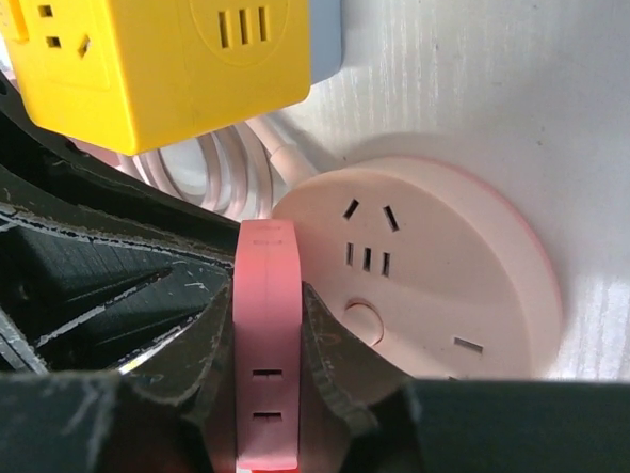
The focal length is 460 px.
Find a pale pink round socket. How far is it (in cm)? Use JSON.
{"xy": [439, 285], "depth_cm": 12.9}
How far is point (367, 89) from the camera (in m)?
0.152
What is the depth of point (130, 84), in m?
0.092
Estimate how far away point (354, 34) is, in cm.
14.7
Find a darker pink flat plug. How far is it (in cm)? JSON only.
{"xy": [269, 253], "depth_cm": 12.4}
